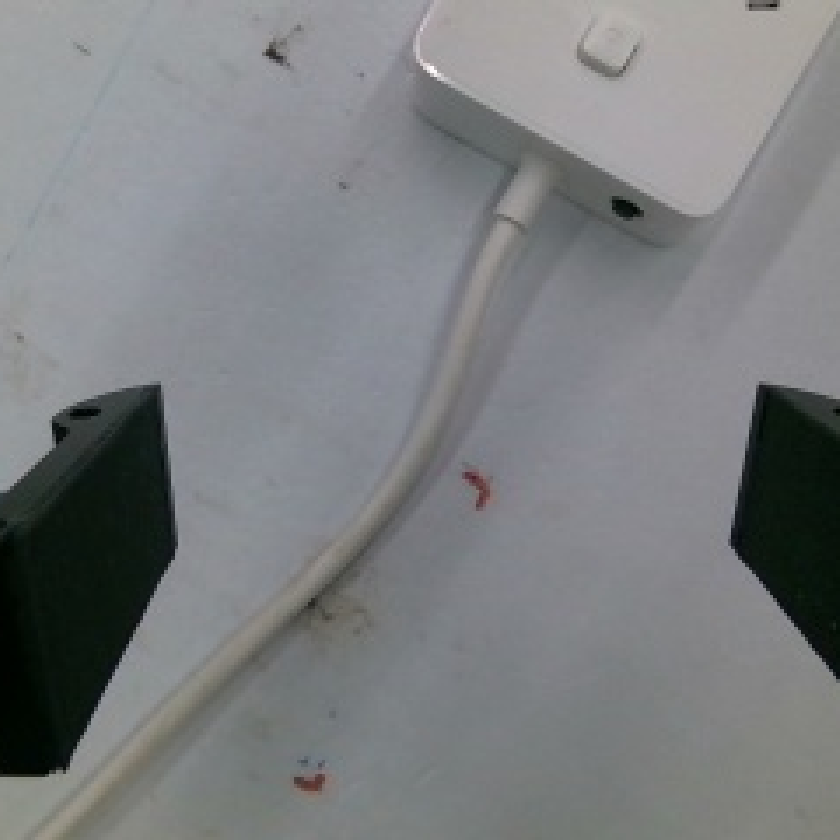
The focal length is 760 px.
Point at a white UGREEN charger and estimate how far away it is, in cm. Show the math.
Location: (631, 89)
Edges: (432, 120), (775, 120)
Size in pixels = 775 − 432 = 343 px
True size ≈ 8.5 cm
Distance from the camera = focal length × true size / size in pixels = 760 × 8.5 / 343 = 18.8 cm
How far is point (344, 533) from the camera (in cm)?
21.0
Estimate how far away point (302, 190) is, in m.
0.216
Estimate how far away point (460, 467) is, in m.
0.210
